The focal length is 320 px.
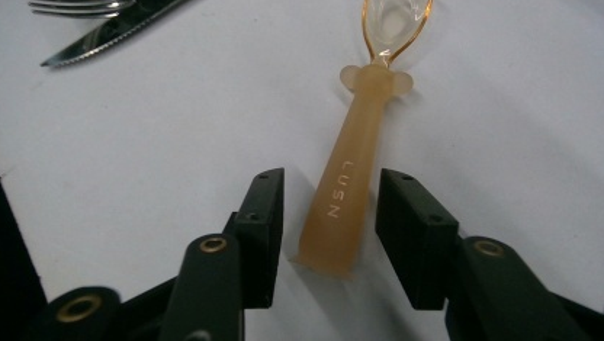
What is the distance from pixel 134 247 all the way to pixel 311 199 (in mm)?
67

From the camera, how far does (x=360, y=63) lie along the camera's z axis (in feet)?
0.427

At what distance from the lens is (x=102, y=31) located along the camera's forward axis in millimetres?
148

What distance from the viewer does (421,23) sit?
131 mm

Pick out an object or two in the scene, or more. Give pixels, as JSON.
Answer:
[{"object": "amber see-through spoon", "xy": [352, 186]}]

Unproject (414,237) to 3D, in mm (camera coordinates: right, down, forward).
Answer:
(25, 15, 71)

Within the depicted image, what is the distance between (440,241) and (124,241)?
108 millimetres

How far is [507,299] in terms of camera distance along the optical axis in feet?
0.169

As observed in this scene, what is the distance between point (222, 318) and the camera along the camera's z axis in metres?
0.048

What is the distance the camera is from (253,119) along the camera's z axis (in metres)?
0.127

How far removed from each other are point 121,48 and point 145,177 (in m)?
0.071

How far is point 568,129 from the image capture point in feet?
0.364

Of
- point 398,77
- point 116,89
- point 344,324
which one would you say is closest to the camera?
point 344,324

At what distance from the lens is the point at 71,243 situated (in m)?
0.119

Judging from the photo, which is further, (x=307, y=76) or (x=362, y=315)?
(x=307, y=76)

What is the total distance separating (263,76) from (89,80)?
3.29 inches

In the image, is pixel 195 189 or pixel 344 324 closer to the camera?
pixel 344 324

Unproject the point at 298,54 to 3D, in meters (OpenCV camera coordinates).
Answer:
(-0.002, -0.050, 0.135)
